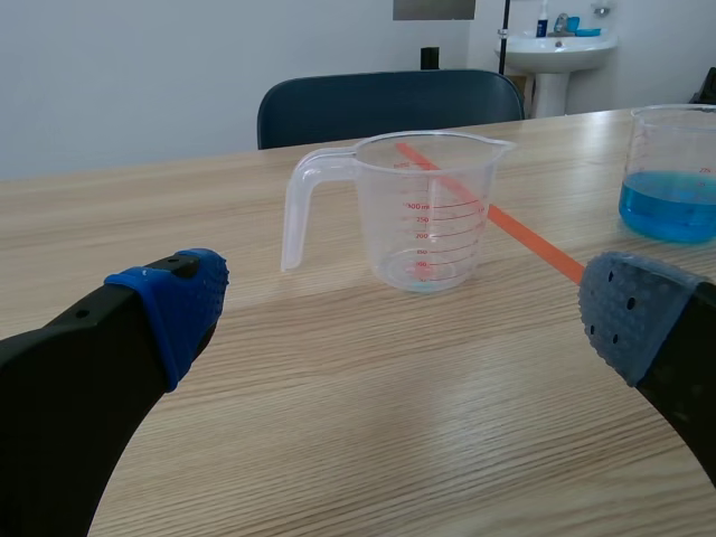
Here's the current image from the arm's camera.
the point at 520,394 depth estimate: 21.3 centimeters
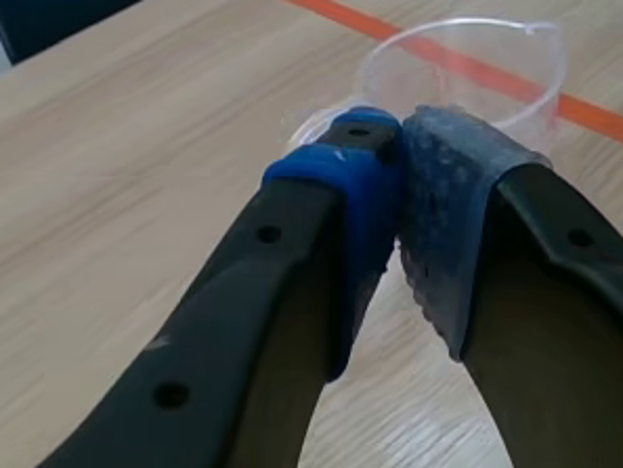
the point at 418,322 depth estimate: 38.1 centimeters
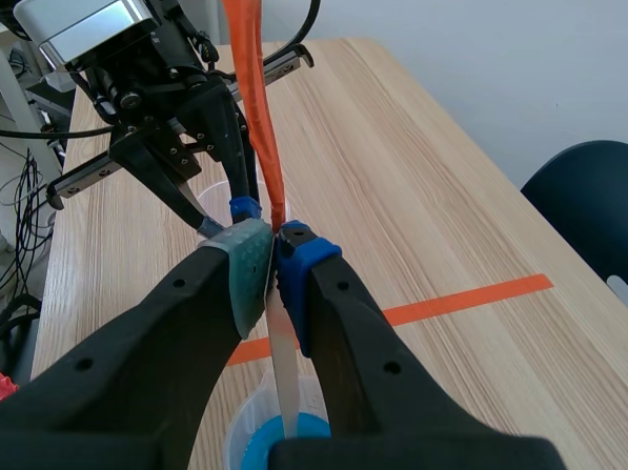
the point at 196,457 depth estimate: 32.8 centimeters
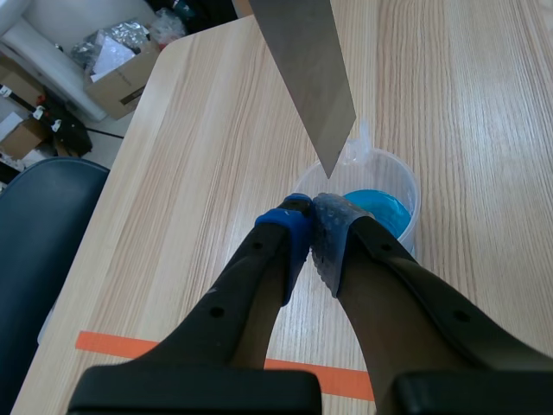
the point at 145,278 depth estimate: 39.7 centimeters
